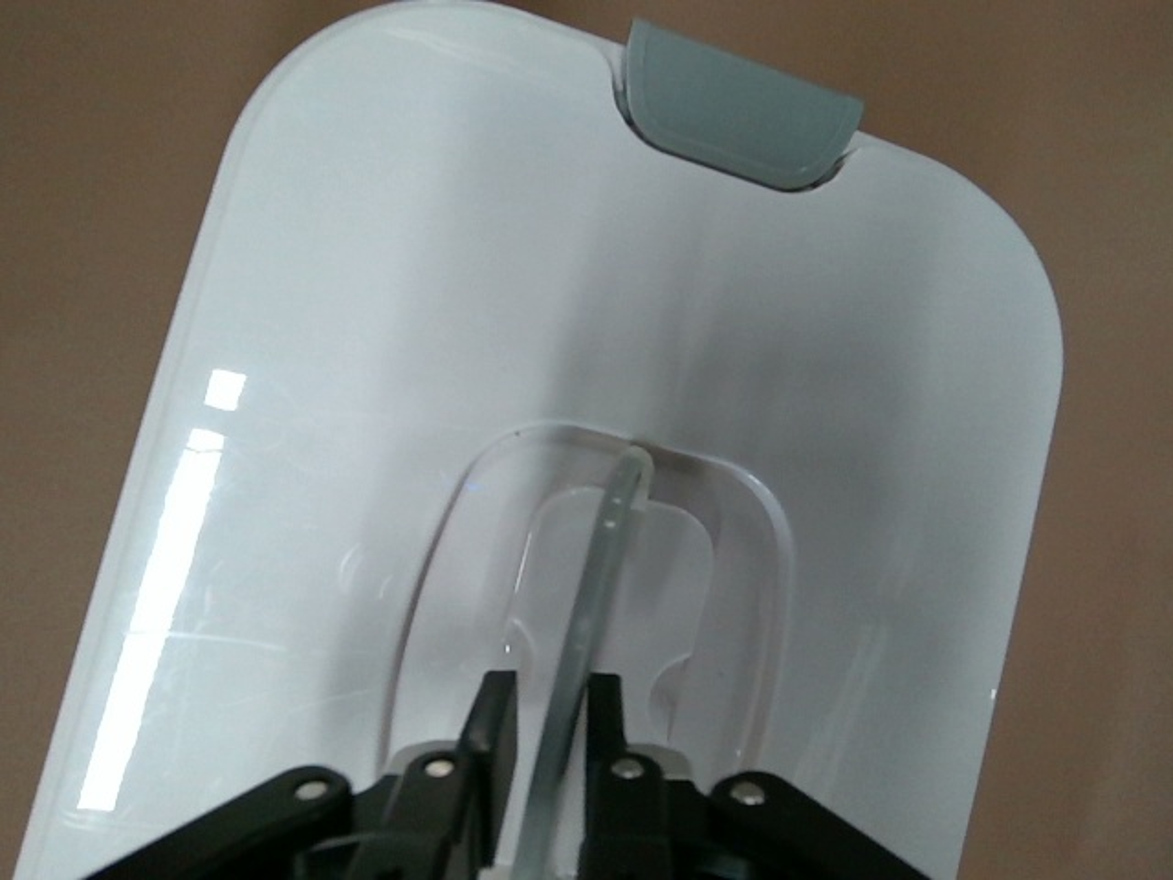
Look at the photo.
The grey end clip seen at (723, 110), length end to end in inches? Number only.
2.9

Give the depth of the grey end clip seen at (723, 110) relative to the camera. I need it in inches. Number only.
8.6

